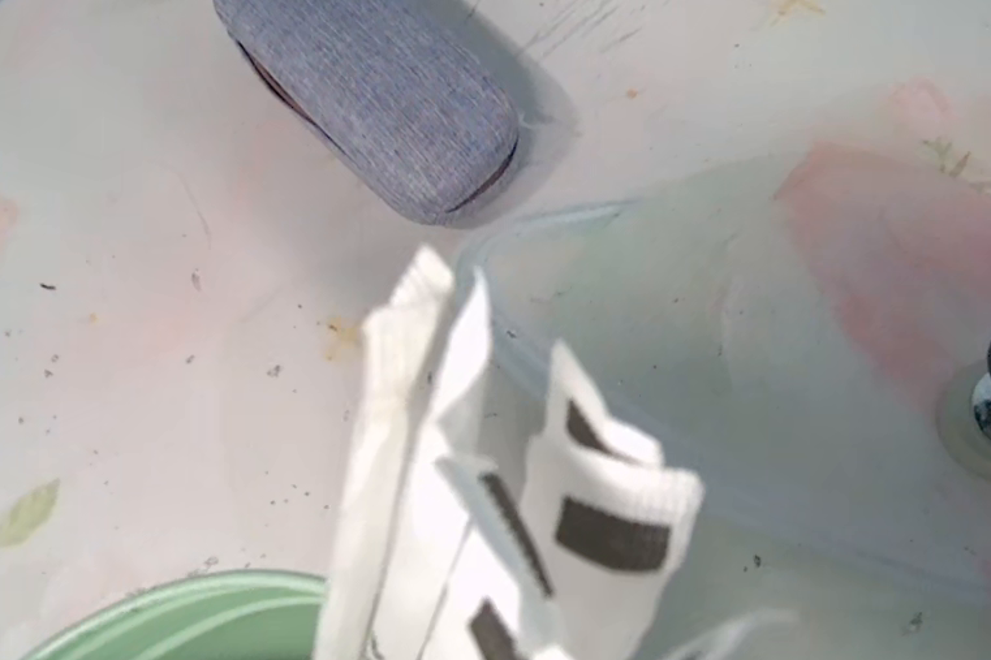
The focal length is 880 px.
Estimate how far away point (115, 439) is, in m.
0.334
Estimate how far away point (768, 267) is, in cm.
31.3
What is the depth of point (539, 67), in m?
0.366
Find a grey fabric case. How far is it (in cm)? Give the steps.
Pixel: (392, 89)
Edges: (310, 122), (420, 12)
Apparent span = sqrt((420 - 310)^2 + (122 - 12)^2) = 156 px
True span ≈ 5.8 cm
Depth = focal length * true span / apparent span = 880 * 5.8 / 156 = 32.7 cm
